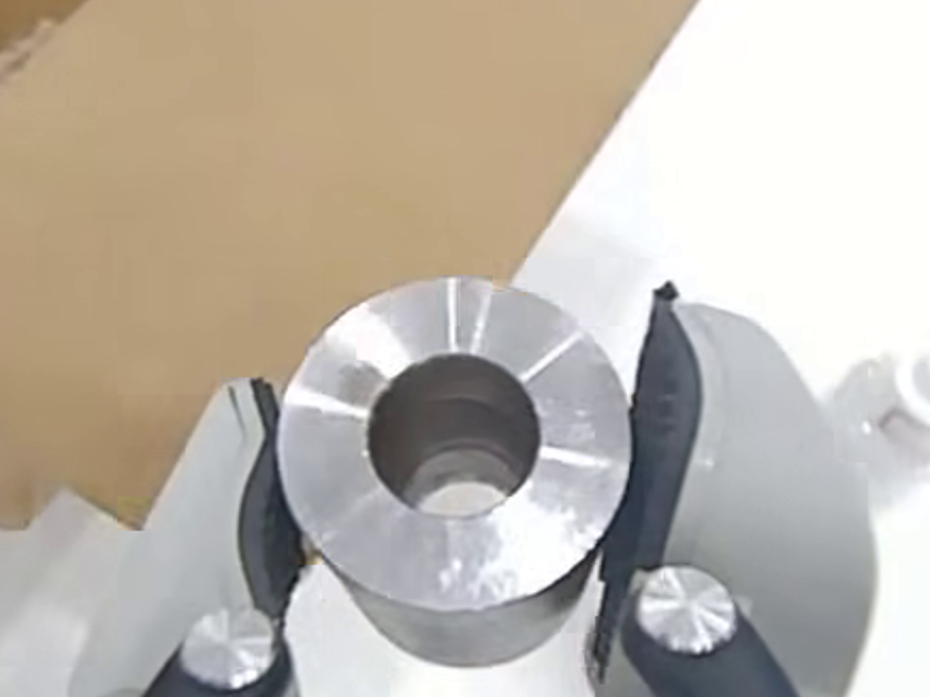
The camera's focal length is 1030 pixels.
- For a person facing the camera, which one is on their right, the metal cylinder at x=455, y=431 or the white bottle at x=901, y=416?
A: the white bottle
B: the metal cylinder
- B
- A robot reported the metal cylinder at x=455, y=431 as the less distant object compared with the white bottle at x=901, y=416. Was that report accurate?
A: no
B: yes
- B
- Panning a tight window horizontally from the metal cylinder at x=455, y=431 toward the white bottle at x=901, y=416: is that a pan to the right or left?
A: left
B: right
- B
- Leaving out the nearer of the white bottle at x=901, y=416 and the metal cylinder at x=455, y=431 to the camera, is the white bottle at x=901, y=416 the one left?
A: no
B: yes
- B
